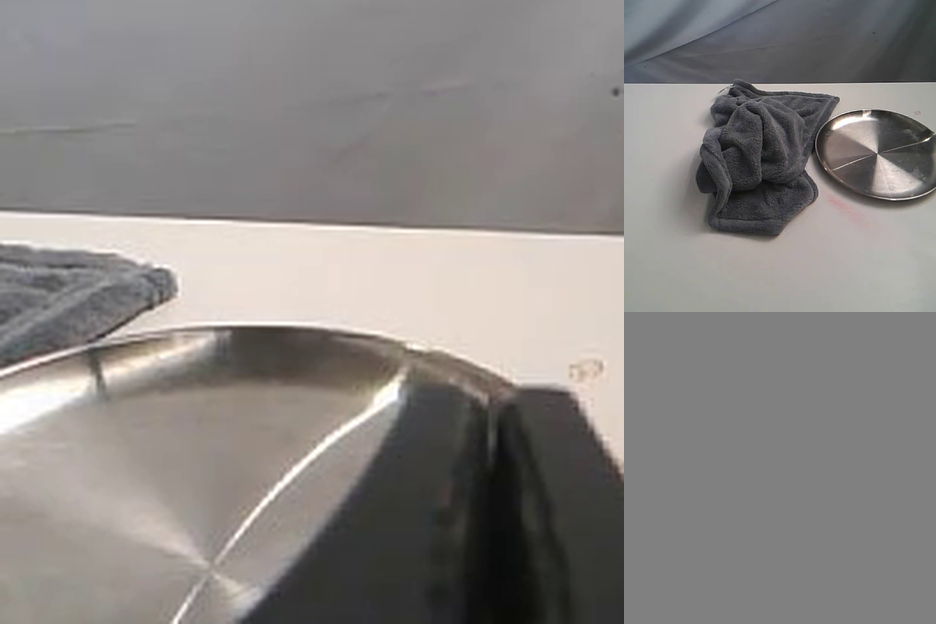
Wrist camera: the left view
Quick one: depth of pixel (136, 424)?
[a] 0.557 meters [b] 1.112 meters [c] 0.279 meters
[a] 0.557 meters
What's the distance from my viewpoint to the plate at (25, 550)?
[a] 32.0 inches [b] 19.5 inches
[b] 19.5 inches
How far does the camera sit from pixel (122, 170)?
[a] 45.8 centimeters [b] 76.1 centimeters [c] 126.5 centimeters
[c] 126.5 centimeters
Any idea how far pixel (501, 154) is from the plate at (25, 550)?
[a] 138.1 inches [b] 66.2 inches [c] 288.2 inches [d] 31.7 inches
[d] 31.7 inches
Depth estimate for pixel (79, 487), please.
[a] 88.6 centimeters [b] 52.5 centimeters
[b] 52.5 centimeters
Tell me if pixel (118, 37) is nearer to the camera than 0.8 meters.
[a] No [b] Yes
[a] No
